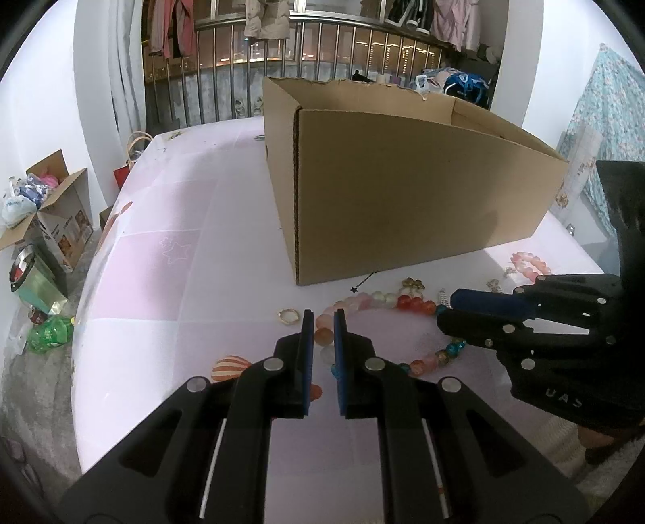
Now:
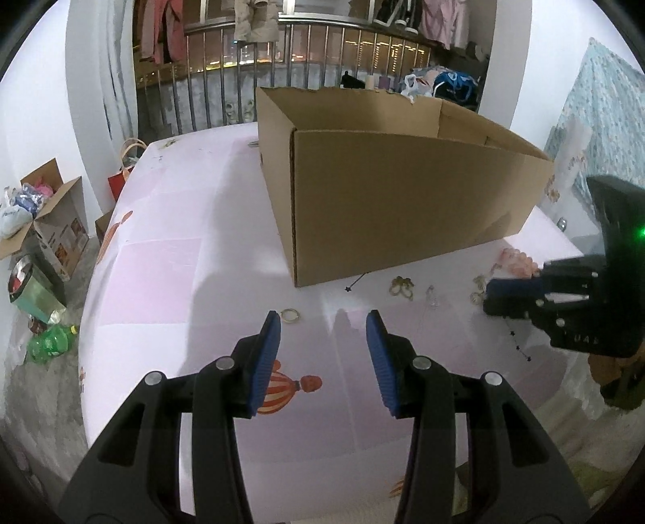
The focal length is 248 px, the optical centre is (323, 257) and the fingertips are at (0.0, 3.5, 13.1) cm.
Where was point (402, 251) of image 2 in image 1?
[412, 250]
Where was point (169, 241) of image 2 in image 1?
[166, 233]
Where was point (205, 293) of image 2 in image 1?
[200, 288]
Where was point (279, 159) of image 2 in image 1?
[284, 148]
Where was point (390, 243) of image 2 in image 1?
[402, 241]
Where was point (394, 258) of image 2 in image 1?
[404, 258]
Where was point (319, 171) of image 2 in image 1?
[328, 154]
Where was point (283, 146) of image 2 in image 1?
[287, 132]
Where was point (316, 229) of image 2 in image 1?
[322, 221]
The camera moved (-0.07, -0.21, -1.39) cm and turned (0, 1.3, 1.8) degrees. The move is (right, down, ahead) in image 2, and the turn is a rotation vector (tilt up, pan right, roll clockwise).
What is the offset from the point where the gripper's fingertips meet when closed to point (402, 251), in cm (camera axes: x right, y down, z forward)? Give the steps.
Match in image 1: (412, 250)
Lens distortion: small
Without the rotation = (412, 250) rotated by (0, -1.3, -1.8) degrees = (405, 247)
Disparity in y = 247 − 251 = -4 px, too small to triangulate
Depth ≈ 18.8 cm
Right of the camera ≈ 6.2 cm
Down from the camera ≈ -0.5 cm
Offset = (right, down, depth) − fingertips = (6.2, -0.5, 18.8) − (0.0, 3.5, 13.1) = (6.2, -4.0, 5.7) cm
Between the fingers? no
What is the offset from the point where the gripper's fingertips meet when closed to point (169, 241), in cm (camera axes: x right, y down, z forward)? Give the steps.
Match in image 1: (166, 233)
Lens distortion: too large to triangulate
Depth ≈ 20.6 cm
Right of the camera ≈ -14.9 cm
Down from the camera ≈ -1.5 cm
Offset = (right, down, depth) − fingertips = (-14.9, -1.5, 20.6) − (0.0, 3.5, 13.1) = (-14.9, -5.0, 7.5) cm
Between the fingers? no
